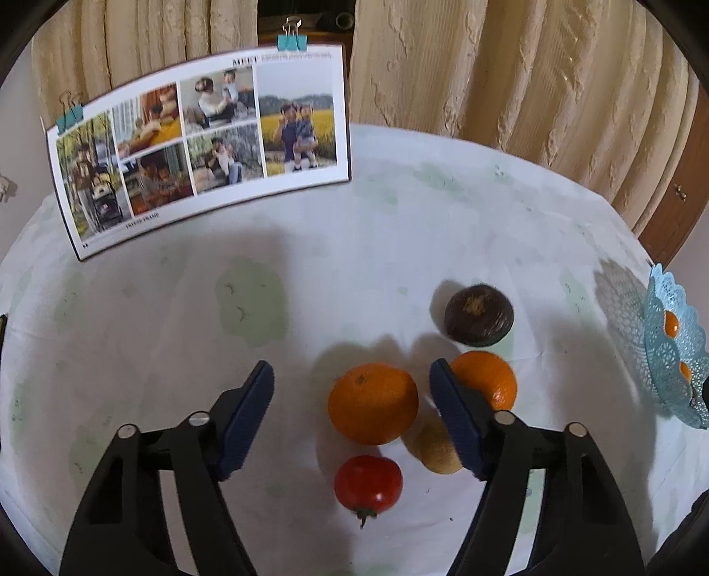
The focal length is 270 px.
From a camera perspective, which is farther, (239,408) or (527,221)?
(527,221)

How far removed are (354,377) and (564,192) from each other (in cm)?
46.4

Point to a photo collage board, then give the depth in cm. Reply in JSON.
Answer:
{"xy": [200, 146], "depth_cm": 17.8}

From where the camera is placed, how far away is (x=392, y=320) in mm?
161

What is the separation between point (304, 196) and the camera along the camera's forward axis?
0.232 m

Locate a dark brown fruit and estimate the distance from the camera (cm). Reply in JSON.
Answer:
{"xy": [480, 315], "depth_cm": 14.3}

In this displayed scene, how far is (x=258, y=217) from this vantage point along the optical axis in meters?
0.211

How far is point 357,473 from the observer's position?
0.287 feet

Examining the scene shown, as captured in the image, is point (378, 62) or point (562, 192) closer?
point (562, 192)

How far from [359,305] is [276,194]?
5.49 inches

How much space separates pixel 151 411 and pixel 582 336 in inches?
12.07

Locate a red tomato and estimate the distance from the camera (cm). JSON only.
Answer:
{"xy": [368, 484], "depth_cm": 8.4}

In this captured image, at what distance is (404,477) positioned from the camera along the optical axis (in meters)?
0.106

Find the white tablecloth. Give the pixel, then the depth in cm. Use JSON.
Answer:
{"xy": [355, 248], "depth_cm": 19.5}

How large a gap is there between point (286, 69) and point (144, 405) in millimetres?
267

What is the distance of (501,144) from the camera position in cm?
45.7

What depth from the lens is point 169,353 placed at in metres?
0.133

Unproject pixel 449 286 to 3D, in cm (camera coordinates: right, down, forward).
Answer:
(6.9, -0.5, 18.2)

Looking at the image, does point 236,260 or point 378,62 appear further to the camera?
point 378,62

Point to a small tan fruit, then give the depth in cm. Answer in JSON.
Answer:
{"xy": [432, 448], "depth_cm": 10.0}

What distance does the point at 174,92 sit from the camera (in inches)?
5.49

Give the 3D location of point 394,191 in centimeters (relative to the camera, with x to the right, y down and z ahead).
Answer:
(4.2, -9.8, 25.0)
